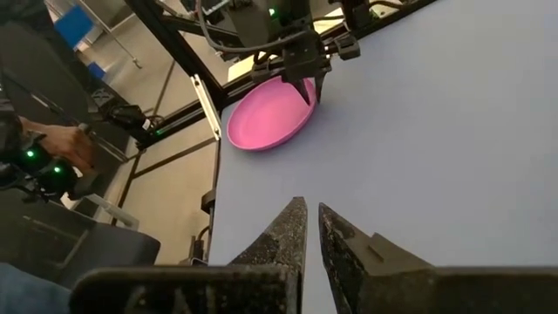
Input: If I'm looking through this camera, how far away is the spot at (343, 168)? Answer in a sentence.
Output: The spot at (343, 168) appears at a camera distance of 16.2 in.
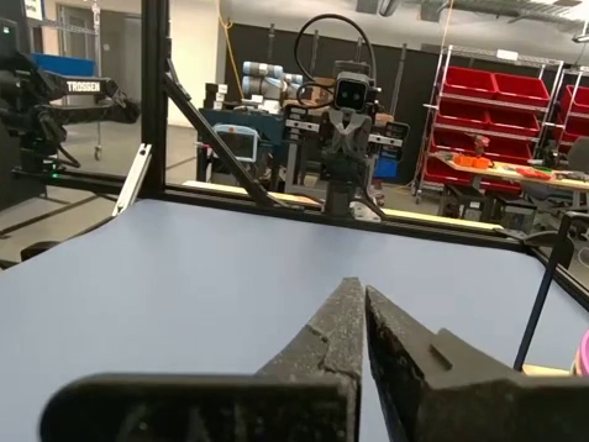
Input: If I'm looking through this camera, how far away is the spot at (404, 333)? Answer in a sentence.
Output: The spot at (404, 333) appears at a camera distance of 2.8 in.
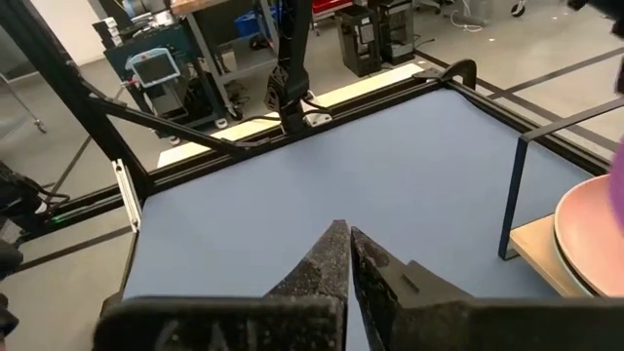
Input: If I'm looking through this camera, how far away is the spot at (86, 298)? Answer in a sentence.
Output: The spot at (86, 298) appears at a camera distance of 65.5 in.
